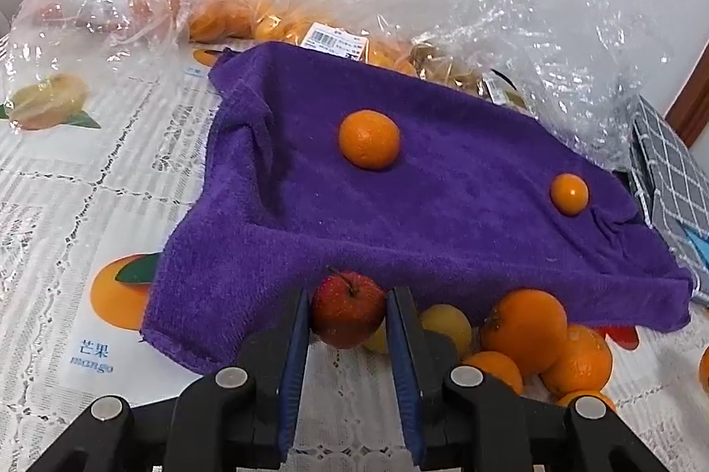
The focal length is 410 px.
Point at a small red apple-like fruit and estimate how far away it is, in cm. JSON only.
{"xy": [347, 304], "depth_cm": 11.1}
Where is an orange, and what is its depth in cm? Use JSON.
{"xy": [526, 326], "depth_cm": 16.3}
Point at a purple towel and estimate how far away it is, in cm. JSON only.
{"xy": [459, 223], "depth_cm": 25.2}
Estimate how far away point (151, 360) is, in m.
0.132
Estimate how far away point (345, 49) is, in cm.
37.6
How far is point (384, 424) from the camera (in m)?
0.143
